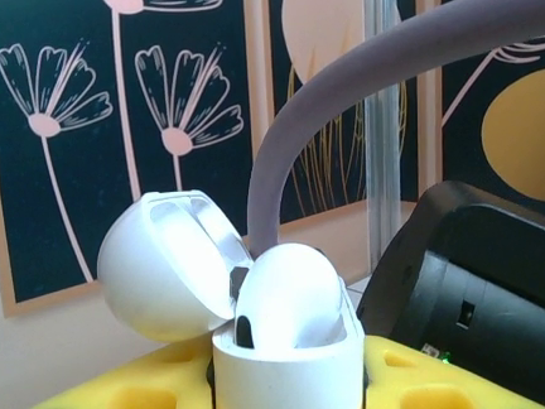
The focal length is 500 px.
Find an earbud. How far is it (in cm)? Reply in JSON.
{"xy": [293, 290], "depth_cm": 7.5}
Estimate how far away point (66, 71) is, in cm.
48.5
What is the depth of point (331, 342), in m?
0.073
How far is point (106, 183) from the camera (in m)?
0.523
